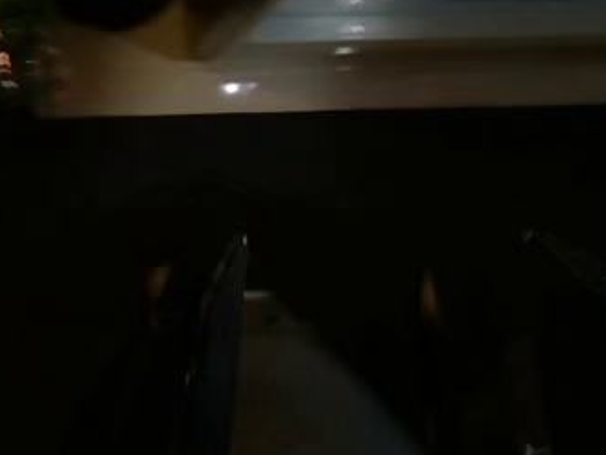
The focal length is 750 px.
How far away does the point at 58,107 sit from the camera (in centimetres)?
58.9

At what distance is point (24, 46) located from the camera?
22.14 inches

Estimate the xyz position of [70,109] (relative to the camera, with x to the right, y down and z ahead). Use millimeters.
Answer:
(-181, -93, 592)

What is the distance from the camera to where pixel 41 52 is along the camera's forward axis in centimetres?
57.3

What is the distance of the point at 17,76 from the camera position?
56.3 centimetres

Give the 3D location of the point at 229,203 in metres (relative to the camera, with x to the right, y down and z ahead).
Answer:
(-0.061, -0.021, 0.631)

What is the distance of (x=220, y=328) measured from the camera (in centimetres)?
8.9

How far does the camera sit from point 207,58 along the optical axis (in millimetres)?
609

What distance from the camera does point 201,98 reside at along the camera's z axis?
2.047ft

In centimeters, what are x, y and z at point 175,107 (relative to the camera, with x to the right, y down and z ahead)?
(-10.4, -9.9, 61.7)

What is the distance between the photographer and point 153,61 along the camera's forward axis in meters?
0.61

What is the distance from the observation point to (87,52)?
595 mm
